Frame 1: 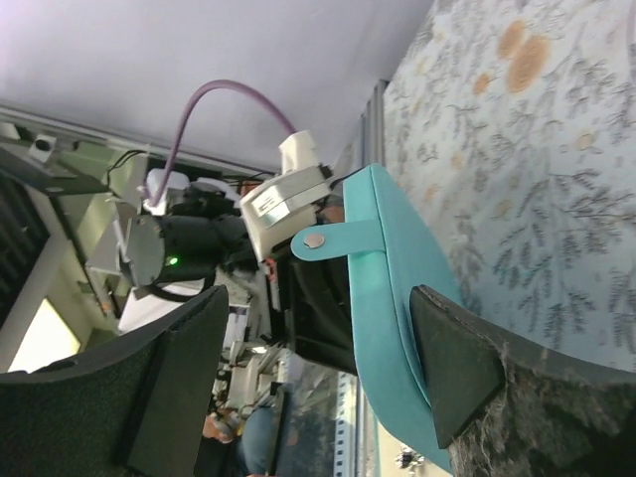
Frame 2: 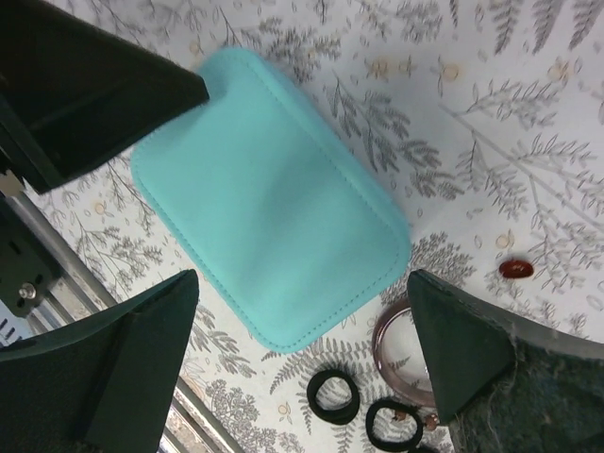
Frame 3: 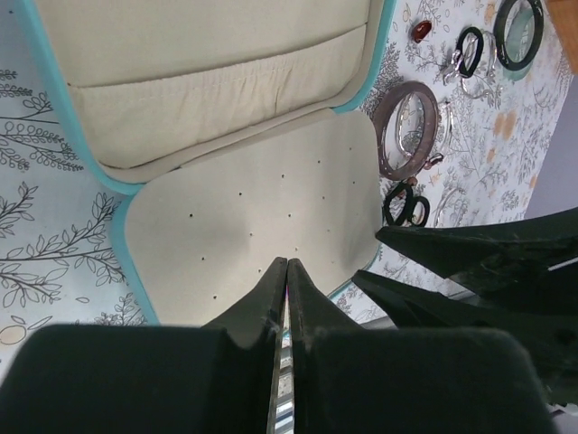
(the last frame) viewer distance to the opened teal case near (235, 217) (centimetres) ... 16.1
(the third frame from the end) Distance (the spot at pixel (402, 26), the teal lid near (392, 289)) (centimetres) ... 53.1
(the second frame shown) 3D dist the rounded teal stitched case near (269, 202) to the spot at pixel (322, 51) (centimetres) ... 10.9
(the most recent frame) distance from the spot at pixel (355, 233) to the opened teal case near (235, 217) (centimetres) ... 9.3
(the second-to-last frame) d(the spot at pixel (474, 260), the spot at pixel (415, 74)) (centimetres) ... 12.1
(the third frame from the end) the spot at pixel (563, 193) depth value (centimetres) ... 22.1
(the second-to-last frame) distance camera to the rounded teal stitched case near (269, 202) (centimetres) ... 20.1
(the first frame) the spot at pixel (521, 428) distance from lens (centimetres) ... 6.7
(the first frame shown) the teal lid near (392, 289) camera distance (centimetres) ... 14.8
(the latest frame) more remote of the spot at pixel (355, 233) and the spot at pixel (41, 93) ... spot at pixel (355, 233)
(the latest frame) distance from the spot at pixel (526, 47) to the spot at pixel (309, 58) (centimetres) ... 35.5
